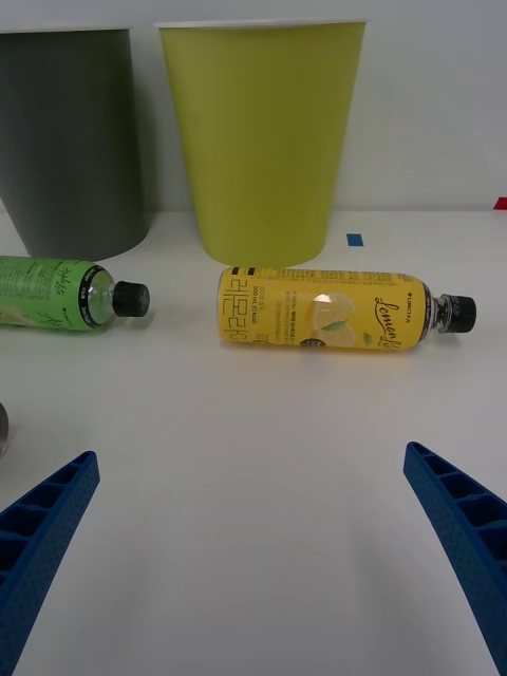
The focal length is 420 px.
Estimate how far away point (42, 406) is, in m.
0.315
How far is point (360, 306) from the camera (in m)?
0.320
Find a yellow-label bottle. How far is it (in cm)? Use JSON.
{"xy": [322, 308], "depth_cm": 32.3}
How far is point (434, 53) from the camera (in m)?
0.495
